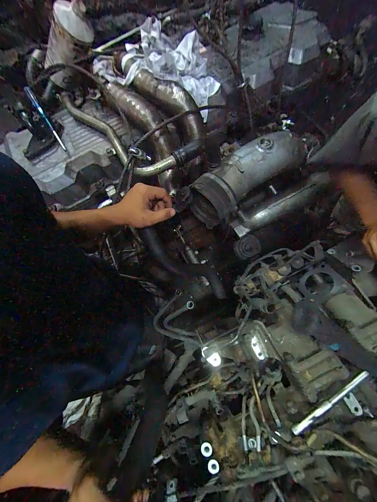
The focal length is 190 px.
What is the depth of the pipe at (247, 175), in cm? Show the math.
Opposite edges: (193, 213), (299, 138)
True span across the line of sight ≈ 37.8 cm
Span in pixels = sqrt((299 - 193)^2 + (213 - 138)^2) = 130 px
Distance = focal length * true span / span in pixels = 190 * 37.8 / 130 = 55.2 cm
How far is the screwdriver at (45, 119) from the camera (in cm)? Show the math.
Opposite edges: (25, 86), (64, 150)
True span across the line of sight ≈ 20.2 cm
Span in pixels = sqrt((64 - 25)^2 + (150 - 86)^2) = 75 px
Distance = focal length * true span / span in pixels = 190 * 20.2 / 75 = 51.2 cm
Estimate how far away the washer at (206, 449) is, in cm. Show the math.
Opposite edges: (206, 441), (206, 458)
True span across the line of sight ≈ 3.4 cm
Span in pixels = 458 - 441 = 17 px
Distance = focal length * true span / span in pixels = 190 * 3.4 / 17 = 38.0 cm
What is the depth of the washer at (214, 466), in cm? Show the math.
Opposite edges: (213, 459), (213, 475)
True span across the line of sight ≈ 3.3 cm
Span in pixels = 475 - 459 = 16 px
Distance = focal length * true span / span in pixels = 190 * 3.3 / 16 = 39.2 cm
